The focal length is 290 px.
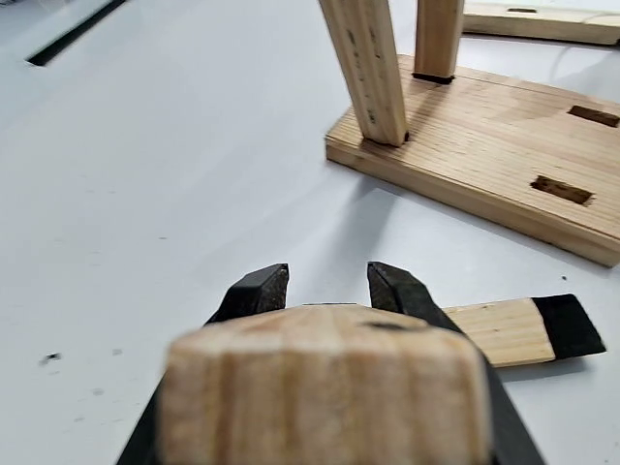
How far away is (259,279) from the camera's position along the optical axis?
0.297ft

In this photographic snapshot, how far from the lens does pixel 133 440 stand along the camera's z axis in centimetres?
4.9

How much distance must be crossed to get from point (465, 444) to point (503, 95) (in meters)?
0.31

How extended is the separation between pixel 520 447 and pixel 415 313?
0.03 metres

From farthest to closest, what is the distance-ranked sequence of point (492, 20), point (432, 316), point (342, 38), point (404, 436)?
point (492, 20)
point (342, 38)
point (432, 316)
point (404, 436)

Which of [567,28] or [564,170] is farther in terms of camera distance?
[567,28]

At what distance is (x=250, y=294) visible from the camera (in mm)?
79

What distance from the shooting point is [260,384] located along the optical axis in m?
0.04

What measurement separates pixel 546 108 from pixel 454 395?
0.987 ft

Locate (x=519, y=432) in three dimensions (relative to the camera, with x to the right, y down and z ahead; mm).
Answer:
(31, 28, 45)

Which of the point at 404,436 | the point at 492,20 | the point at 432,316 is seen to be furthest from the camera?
the point at 492,20

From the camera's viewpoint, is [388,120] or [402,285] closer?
[402,285]

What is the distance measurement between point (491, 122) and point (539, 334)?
17.3 centimetres

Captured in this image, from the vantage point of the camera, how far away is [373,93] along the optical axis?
0.20 metres

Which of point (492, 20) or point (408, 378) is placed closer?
point (408, 378)

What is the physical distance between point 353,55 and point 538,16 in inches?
11.47

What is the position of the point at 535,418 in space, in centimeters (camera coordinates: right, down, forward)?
(11.9, 9.2, 16.1)

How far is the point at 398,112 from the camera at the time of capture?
0.707 feet

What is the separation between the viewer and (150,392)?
197 millimetres

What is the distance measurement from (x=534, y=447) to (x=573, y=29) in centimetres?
45.0

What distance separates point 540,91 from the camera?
0.842ft

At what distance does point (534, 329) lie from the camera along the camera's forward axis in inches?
6.71

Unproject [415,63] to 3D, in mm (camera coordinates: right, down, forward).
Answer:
(91, -178, 279)
